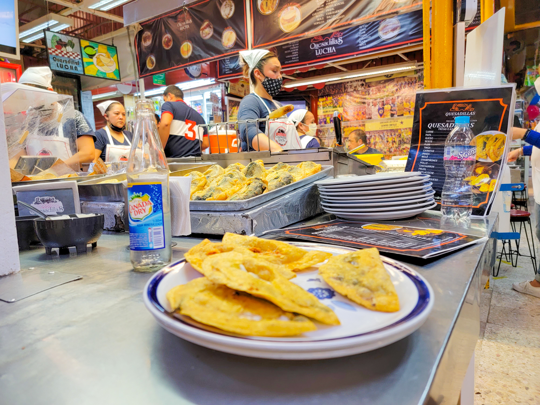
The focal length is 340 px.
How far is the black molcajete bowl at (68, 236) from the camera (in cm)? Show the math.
Edges: (34, 230), (103, 223)
Physical size ≈ 21.8 cm
Apparent size = √((103 - 34)² + (230 - 223)²) = 69 px
Distance from the camera = focal length × physical size / apparent size = 340 × 21.8 / 69 = 107.4 cm
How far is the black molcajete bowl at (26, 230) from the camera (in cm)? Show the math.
Edges: (27, 215), (27, 249)
Physical size ≈ 12.1 cm
Apparent size = 249 - 215 = 34 px
Distance from the camera = focal length × physical size / apparent size = 340 × 12.1 / 34 = 121.0 cm
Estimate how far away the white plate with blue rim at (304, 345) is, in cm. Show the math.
Edges: (145, 306), (434, 302)
Physical size ≈ 35.8 cm
Apparent size = √((434 - 145)² + (306 - 302)²) = 289 px
Distance from the camera = focal length × physical size / apparent size = 340 × 35.8 / 289 = 42.1 cm
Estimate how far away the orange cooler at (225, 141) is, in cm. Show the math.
Edges: (209, 140), (237, 140)
Physical size ≈ 35.8 cm
Apparent size = 237 - 209 = 28 px
Distance from the camera = focal length × physical size / apparent size = 340 × 35.8 / 28 = 434.7 cm
